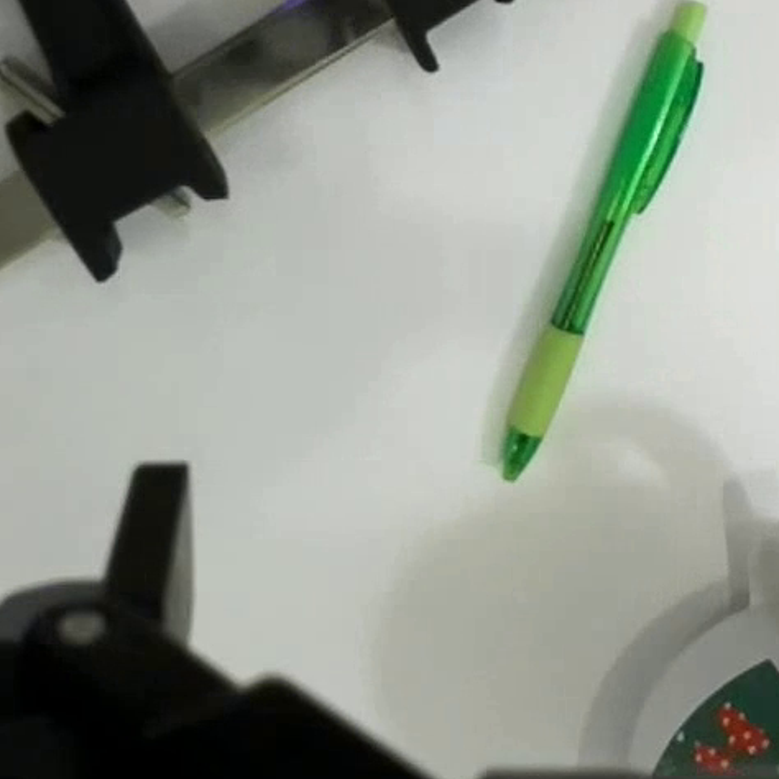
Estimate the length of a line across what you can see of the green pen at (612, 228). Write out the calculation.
Physical size ≈ 13.3 cm
Edges: (511, 479), (703, 5)
Size in pixels = √((703 − 511)² + (479 − 5)²) = 511 px
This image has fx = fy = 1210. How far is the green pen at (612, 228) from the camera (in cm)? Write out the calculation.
Depth = focal length × physical size ÷ size in pixels = 1210 × 13.3 ÷ 511 = 31.5 cm
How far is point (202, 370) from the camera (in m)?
0.331
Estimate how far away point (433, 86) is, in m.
0.301
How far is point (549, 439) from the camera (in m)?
0.346
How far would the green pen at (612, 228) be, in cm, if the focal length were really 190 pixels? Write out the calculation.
Depth = focal length × physical size ÷ size in pixels = 190 × 13.3 ÷ 511 = 4.9 cm
